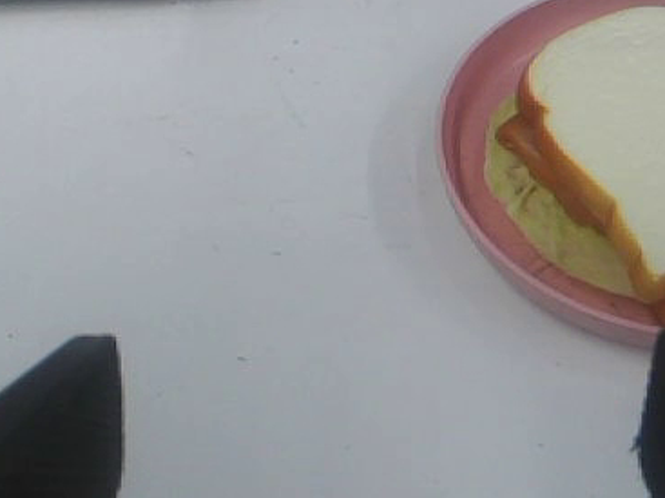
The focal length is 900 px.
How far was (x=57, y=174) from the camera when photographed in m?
0.477

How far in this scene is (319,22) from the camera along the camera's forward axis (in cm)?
51.5

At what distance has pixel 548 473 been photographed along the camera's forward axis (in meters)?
0.355

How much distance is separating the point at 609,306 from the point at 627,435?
0.166 ft

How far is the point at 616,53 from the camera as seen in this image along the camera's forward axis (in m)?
0.399

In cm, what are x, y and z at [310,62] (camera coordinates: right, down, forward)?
(-1.2, -10.4, 49.7)

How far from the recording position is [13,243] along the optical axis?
456 mm

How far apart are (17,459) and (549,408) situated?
0.997 ft

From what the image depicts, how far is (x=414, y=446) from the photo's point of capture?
1.211 ft

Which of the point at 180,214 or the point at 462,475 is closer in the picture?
the point at 462,475

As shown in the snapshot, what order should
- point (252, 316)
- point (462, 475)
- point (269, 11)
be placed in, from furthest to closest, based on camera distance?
point (269, 11) > point (252, 316) > point (462, 475)

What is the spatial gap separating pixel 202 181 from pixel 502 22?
0.566 ft

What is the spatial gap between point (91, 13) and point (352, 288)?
0.259 m

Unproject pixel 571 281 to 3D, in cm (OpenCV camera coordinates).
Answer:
(10.1, 1.4, 38.1)

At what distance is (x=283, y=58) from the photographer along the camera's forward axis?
0.502 m

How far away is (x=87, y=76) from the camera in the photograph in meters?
0.515

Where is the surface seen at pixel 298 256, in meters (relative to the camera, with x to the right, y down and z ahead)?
(-0.016, 0.003, 0.427)

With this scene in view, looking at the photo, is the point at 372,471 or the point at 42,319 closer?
the point at 372,471

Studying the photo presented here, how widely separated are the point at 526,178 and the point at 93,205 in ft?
0.708

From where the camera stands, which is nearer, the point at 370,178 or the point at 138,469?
the point at 138,469

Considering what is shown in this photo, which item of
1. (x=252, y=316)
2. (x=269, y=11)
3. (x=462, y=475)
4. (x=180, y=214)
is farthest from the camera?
(x=269, y=11)

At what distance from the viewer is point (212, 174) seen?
0.462 meters

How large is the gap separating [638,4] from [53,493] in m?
0.423
